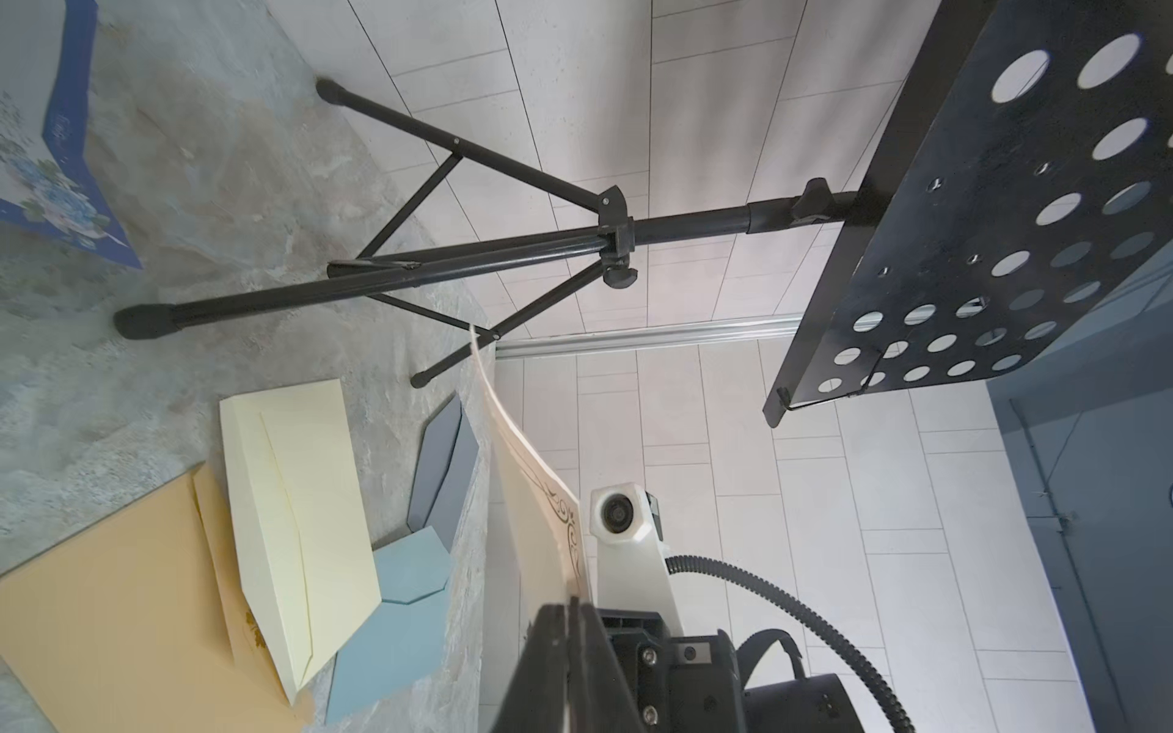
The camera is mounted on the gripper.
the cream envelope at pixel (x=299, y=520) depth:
339 millimeters.
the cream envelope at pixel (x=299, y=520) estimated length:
223 millimeters.
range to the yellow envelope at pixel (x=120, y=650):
218 millimeters.
